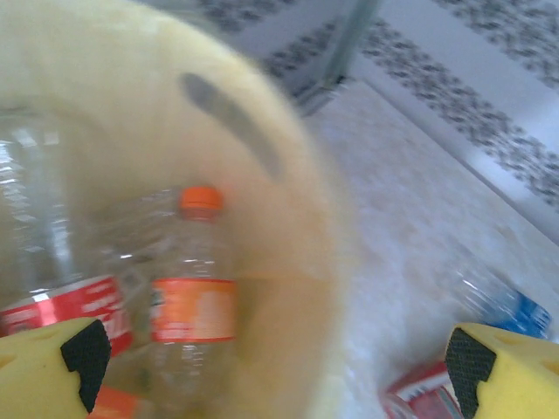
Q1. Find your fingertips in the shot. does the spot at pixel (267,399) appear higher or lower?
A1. Lower

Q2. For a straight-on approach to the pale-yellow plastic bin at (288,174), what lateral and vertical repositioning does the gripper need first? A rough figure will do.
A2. 0.01 m to the right / 0.01 m up

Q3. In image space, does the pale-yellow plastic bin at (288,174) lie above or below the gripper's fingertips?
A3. Above

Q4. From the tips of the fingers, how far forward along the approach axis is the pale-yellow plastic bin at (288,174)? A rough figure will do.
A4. Approximately 0.11 m

